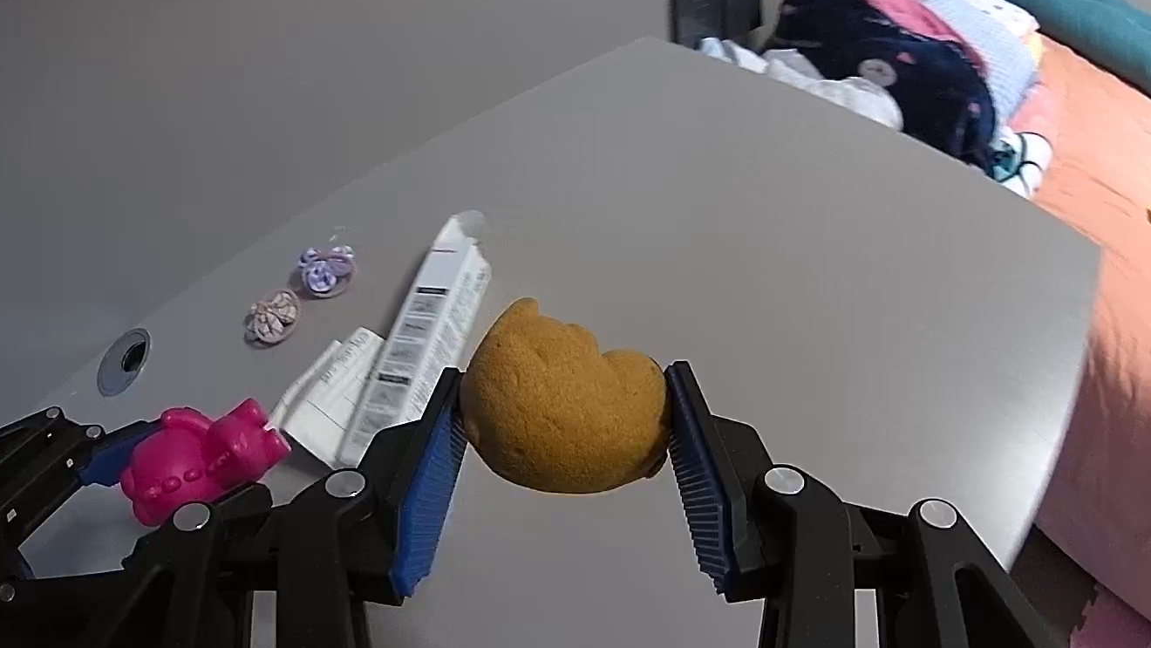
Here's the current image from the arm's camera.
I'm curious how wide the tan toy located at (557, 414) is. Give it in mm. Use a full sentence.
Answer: The real width of the tan toy located at (557, 414) is roughly 43 millimeters.
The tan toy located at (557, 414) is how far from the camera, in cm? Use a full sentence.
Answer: The tan toy located at (557, 414) sits 9.6 centimeters from the camera.
